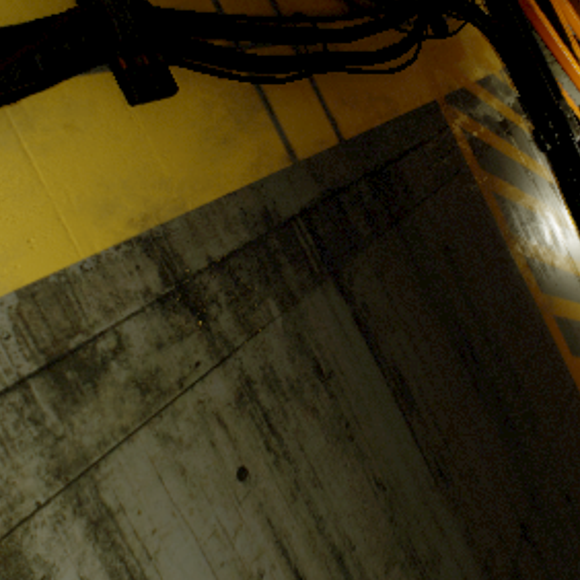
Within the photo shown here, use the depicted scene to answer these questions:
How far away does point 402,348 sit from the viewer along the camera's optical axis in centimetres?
300

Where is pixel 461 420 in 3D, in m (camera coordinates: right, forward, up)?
(0.83, 3.20, -0.59)

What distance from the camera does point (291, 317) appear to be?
2.51m

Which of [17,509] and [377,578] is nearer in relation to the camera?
[17,509]

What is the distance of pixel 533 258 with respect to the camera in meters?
4.56

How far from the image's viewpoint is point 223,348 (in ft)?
7.35

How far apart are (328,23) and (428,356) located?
1.80 metres

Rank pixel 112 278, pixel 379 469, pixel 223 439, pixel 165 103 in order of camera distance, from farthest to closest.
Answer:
pixel 379 469, pixel 165 103, pixel 223 439, pixel 112 278

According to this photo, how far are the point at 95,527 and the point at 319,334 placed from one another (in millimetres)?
1069

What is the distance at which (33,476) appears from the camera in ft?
5.66

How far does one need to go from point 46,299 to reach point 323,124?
5.37 ft

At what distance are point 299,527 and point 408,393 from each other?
33.9 inches

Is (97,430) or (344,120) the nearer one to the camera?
(97,430)

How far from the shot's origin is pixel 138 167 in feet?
7.11

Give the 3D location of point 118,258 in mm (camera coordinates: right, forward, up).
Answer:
(-494, 2030, 112)

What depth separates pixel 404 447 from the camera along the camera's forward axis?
281 cm

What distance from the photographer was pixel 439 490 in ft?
9.55

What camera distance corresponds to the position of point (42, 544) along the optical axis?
171 cm

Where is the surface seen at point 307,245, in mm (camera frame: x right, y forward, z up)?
(81, 2700, 194)

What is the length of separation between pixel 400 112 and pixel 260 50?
1147 millimetres

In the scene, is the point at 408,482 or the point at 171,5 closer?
the point at 171,5

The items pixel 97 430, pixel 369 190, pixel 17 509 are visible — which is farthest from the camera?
pixel 369 190

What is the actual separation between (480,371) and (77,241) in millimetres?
2281
